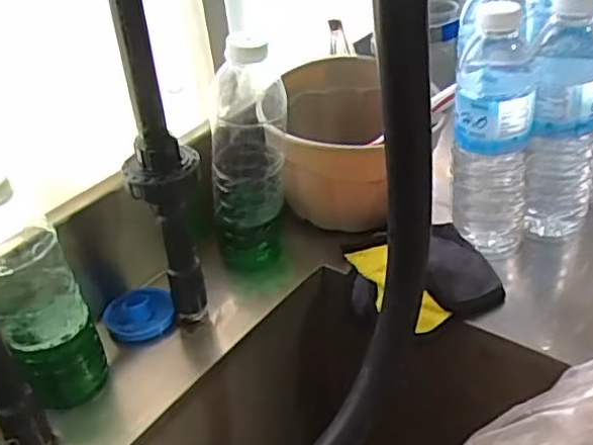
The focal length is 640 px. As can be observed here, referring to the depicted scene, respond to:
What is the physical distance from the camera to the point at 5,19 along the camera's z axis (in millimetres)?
418

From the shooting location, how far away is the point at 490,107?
1.569ft

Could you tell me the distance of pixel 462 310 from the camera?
1.639 ft

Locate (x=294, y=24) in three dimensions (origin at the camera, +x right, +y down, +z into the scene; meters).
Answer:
(-0.002, -0.233, 0.758)

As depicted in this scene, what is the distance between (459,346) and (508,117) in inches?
7.12

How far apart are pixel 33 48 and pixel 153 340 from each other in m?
0.237

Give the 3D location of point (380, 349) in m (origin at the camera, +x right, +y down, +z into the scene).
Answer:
(0.052, 0.079, 0.397)

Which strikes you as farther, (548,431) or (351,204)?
(351,204)

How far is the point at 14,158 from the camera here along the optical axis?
533mm

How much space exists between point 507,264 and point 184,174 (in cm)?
29.2

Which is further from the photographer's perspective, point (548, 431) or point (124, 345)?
point (124, 345)

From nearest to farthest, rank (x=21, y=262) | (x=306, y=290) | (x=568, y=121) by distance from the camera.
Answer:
(x=21, y=262), (x=568, y=121), (x=306, y=290)

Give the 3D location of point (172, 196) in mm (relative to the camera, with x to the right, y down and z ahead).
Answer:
(-85, -18, 437)

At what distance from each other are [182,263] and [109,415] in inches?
4.91

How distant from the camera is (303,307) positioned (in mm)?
554

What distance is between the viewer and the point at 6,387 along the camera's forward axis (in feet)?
1.299

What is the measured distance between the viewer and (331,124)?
67.5 cm

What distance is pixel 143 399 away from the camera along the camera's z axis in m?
0.493

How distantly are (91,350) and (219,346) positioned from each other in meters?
0.101

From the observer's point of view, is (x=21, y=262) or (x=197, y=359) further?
(x=197, y=359)

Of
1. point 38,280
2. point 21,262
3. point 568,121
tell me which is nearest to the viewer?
point 21,262

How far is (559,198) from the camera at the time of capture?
1.798 feet

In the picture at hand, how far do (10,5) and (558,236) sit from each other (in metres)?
0.467
